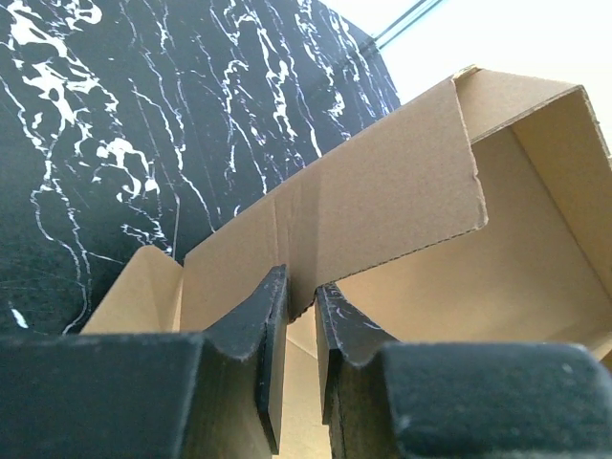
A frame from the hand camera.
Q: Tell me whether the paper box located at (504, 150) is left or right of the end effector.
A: Right
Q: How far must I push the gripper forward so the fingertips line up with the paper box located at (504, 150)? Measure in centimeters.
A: 8.4 cm
